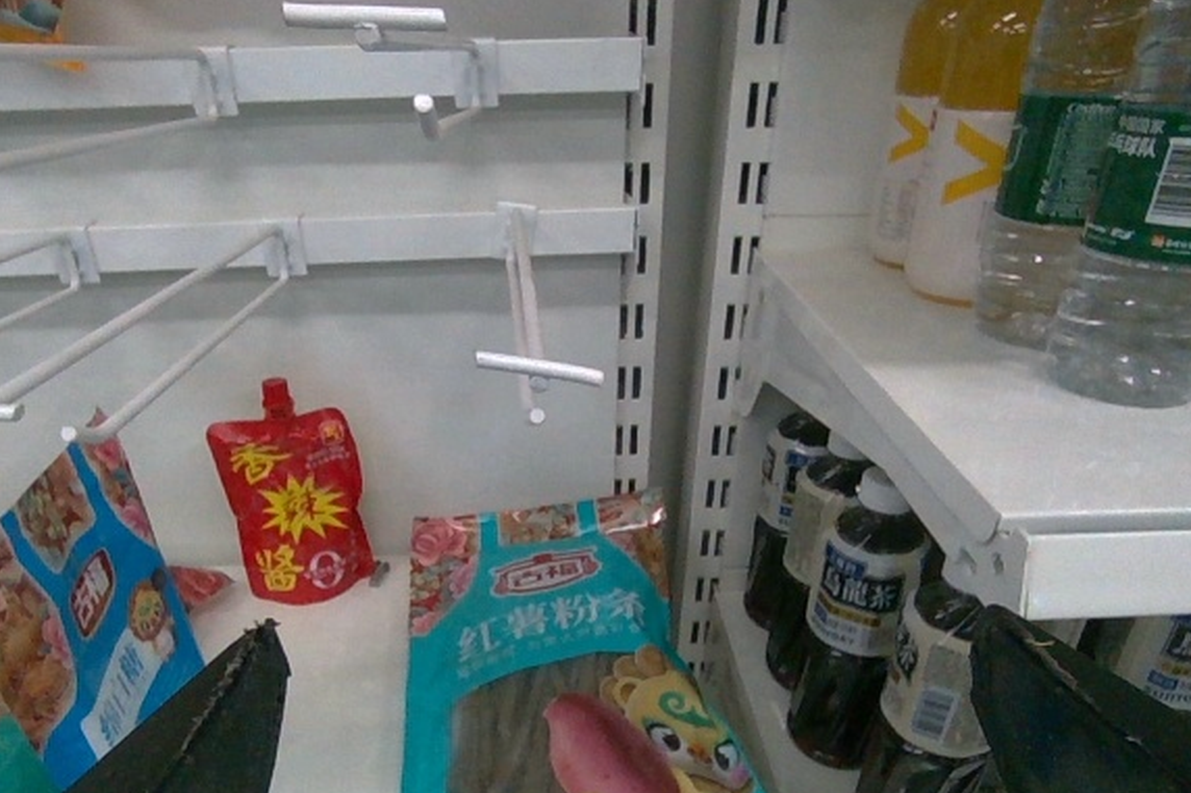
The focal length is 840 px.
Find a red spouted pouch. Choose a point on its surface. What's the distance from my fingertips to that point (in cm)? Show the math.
Where the fingertips would meet: at (619, 662), depth ≈ 10.0 cm
Red spouted pouch: at (290, 469), depth ≈ 58.8 cm
Forward = object depth - fingertip depth = 58.8 - 10.0 = 48.8 cm
Right of the fingertips ≈ -18.8 cm
Down from the fingertips ≈ -2.5 cm
Distance = sqrt(forward^2 + right^2 + down^2) = sqrt(48.8^2 + (-18.8)^2 + (-2.5)^2) = 52.4 cm
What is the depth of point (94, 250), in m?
0.52
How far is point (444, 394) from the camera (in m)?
0.62
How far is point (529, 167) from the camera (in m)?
0.55
